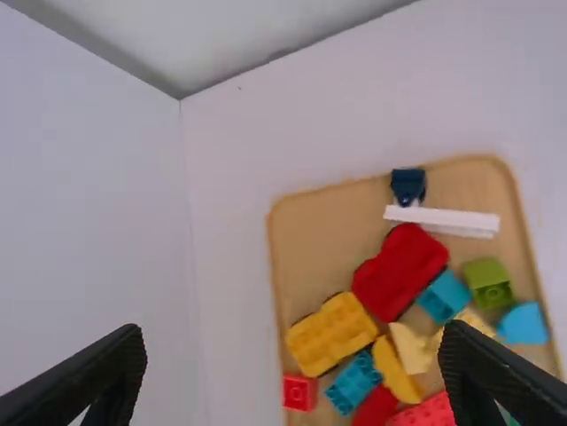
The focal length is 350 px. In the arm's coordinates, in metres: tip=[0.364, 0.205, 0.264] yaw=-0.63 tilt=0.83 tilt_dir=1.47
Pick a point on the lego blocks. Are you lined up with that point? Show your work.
Lego blocks: at (332, 335)
Where the gripper would land if it went straight down: (431, 309)
Gap right in the picture ≈ -0.097 m
Gap up in the picture ≈ -0.026 m
Picture right, in the arm's axes = (cos(yaw), sin(yaw)) = (cos(-0.63), sin(-0.63)) = (0.808, -0.589)
Picture up, in the arm's axes = (-sin(yaw), cos(yaw)) = (0.589, 0.808)
Move = gap right × picture right + gap up × picture up = -0.097 × (0.808, -0.589) + (-0.026) × (0.589, 0.808) = (-0.094, 0.036) m
Goal = tip + move = (0.364, 0.205) + (-0.094, 0.036) = (0.270, 0.241) m
Distance to move = √((-0.094)² + 0.036²) = 0.101 m
Lined up (within 0.02 m)? 0.101 ≥ 0.02, so no
